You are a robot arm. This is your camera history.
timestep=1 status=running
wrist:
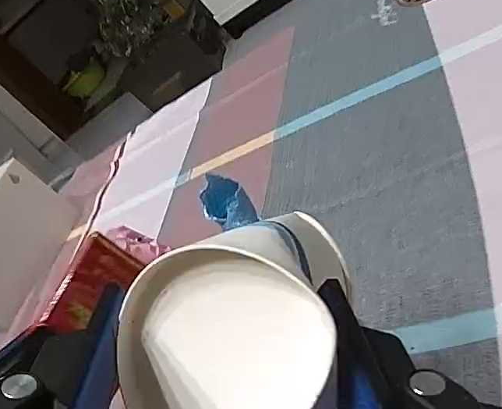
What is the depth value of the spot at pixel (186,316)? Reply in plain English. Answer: Looks like 110 millimeters.
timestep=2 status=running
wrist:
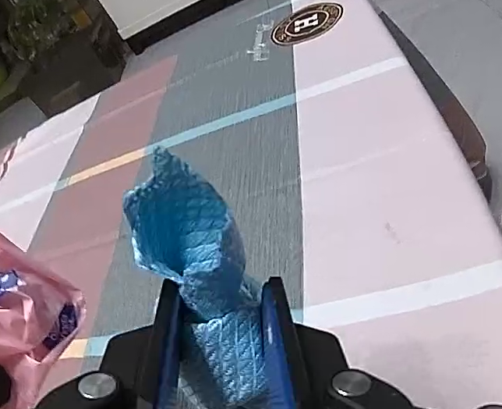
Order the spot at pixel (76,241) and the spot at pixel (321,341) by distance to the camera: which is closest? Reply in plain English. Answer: It's the spot at pixel (321,341).
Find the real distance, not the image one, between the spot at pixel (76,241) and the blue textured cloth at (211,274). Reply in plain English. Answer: Just about 331 millimeters.
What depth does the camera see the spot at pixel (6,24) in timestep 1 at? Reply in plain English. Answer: I'd say 2919 millimeters.
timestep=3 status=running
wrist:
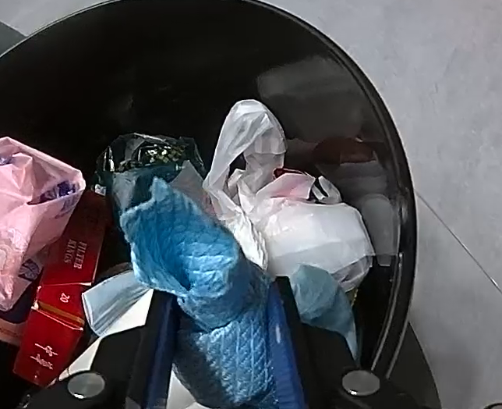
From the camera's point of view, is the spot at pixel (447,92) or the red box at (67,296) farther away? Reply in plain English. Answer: The spot at pixel (447,92), I'd say.
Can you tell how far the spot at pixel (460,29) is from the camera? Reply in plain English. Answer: 706 millimeters, roughly.
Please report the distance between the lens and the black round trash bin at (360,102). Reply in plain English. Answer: Maybe 154 millimeters.
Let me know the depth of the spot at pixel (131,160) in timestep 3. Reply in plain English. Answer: Approximately 253 millimeters.
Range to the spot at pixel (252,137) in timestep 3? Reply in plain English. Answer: Maybe 231 millimeters.
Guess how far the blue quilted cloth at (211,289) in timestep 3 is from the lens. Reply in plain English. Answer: The depth is 107 millimeters.
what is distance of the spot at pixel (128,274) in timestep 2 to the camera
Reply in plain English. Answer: 342 millimeters or so.
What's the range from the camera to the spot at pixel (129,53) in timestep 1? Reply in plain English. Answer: Around 2083 millimeters.
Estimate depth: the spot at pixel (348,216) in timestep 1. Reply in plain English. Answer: About 297 millimeters.
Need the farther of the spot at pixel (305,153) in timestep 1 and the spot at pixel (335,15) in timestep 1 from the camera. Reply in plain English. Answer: Farther: the spot at pixel (335,15) in timestep 1
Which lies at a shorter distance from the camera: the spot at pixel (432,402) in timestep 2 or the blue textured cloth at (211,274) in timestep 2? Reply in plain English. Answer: The blue textured cloth at (211,274) in timestep 2.
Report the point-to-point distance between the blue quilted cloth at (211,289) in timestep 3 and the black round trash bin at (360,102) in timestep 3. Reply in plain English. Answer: About 84 millimeters.
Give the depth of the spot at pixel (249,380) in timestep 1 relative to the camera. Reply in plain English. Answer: It's 97 millimeters away.
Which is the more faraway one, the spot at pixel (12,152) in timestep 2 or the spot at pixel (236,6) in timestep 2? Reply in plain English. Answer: My answer is the spot at pixel (236,6) in timestep 2.
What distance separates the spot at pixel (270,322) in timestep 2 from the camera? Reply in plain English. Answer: About 106 millimeters from the camera.
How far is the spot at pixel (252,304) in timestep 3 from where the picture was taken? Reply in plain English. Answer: The spot at pixel (252,304) in timestep 3 sits about 117 millimeters away.
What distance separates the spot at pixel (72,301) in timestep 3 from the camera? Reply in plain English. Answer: Looks like 187 millimeters.
